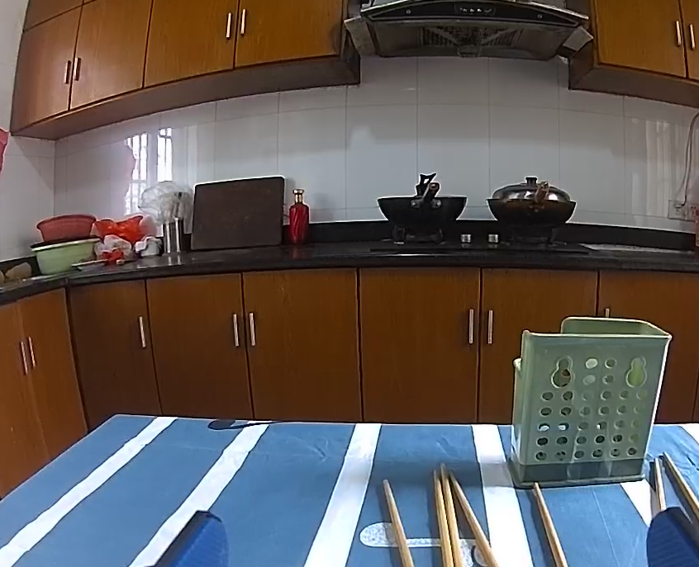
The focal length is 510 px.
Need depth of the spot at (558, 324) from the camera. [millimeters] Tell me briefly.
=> The spot at (558, 324) is at a depth of 1477 mm.
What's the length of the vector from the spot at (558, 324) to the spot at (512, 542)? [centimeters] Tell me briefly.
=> Measured point to point, the spot at (558, 324) and the spot at (512, 542) are 127.4 cm apart.
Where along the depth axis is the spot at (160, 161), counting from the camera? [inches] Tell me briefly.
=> Along the camera's viewing axis, the spot at (160, 161) is 88.1 in out.
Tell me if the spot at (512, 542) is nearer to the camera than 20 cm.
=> No
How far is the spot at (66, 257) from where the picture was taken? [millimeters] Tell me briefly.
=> Looking through the camera, the spot at (66, 257) is about 2020 mm away.
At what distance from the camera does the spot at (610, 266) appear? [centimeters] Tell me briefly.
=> Seen from the camera, the spot at (610, 266) lies at a depth of 142.9 cm.
